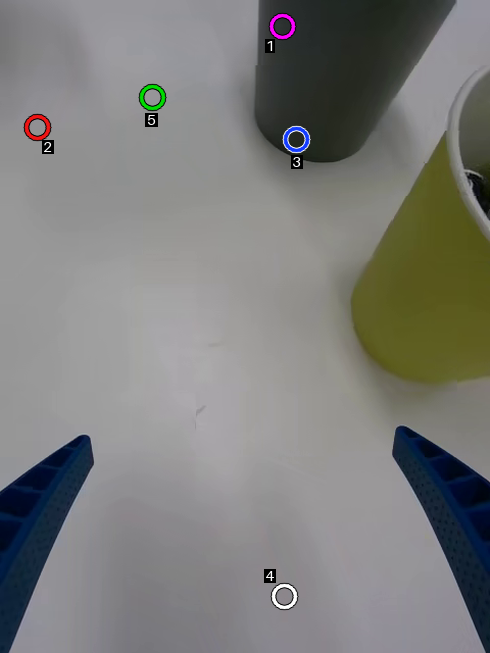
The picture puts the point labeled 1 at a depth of 0.366 m.
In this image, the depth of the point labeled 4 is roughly 0.333 m.
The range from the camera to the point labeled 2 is 0.452 m.
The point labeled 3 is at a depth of 0.472 m.
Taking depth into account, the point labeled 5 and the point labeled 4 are 0.560 m apart.
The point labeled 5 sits 0.497 m from the camera.
